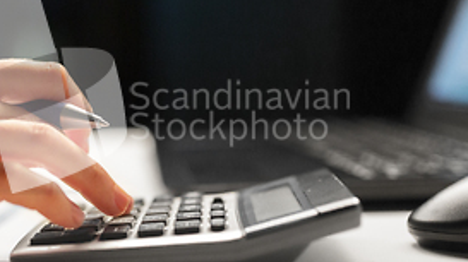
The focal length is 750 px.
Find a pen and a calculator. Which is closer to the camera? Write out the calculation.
Pen: at (33, 107), depth ≈ 38.1 cm
Calculator: at (196, 232), depth ≈ 32.2 cm
Comparison: 32.2 < 38.1
Closer: calculator
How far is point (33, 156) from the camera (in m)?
0.33
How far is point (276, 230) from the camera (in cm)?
30.7
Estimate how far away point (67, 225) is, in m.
0.34
